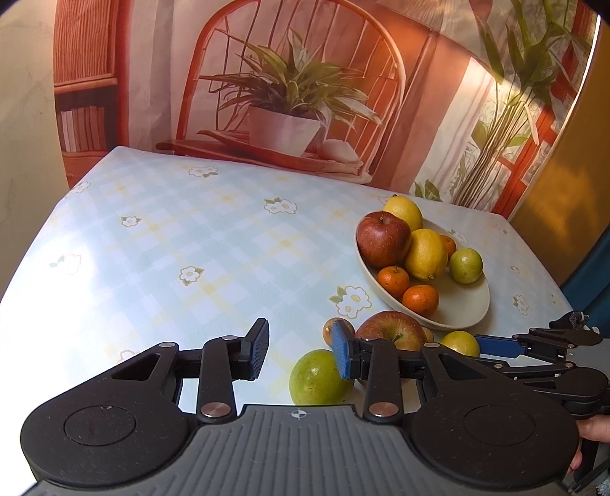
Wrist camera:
Estimate the camera's range to the green lime @ (318,378). Use inches. Tell me briefly.
7.1 in, roughly.
How far away from the viewer does the point at (236,249) sit in inches? Tell me briefly.
12.0 in from the camera.
Distance from the point at (82,318) to the green lime @ (318,378) in inches? Tell me briefly.
Best guess: 8.2 in.
Depth to the point at (368,344), please. Use inches. Tell me briefly.
4.2 in.
Is the point at (82,318) or is the point at (405,34) the farther one from the camera? Tell me briefly.
Probably the point at (405,34).
